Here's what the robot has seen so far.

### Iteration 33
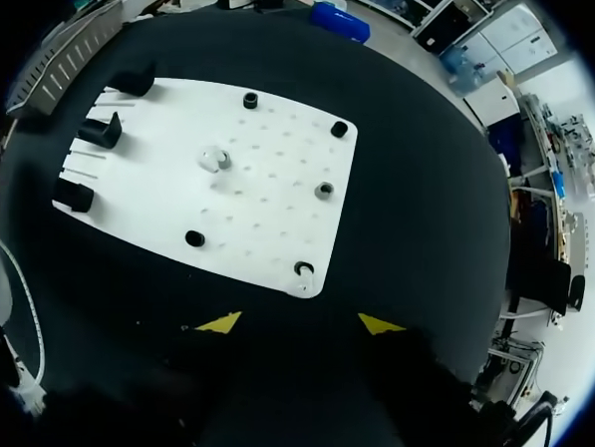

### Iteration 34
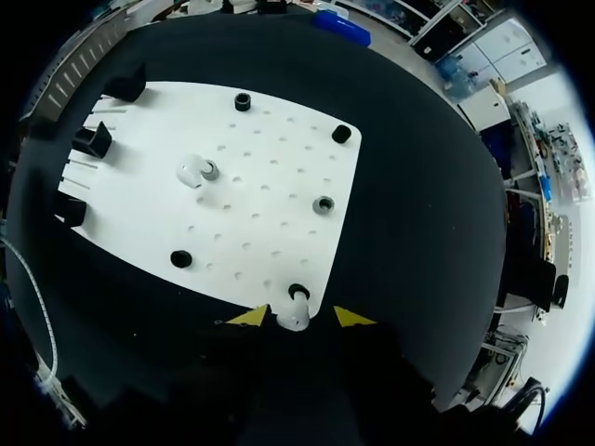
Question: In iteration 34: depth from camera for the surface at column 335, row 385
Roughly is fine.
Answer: Around 14 centimeters

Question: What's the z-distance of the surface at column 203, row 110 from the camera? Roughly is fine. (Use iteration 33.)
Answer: Around 15 centimeters

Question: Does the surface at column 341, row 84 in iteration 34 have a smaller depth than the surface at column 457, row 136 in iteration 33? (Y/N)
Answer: Y

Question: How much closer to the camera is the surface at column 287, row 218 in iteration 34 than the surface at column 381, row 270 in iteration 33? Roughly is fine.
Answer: 4 centimeters

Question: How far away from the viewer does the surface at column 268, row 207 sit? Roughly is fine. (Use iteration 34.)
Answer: Around 13 centimeters

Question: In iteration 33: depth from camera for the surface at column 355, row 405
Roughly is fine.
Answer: Around 16 centimeters

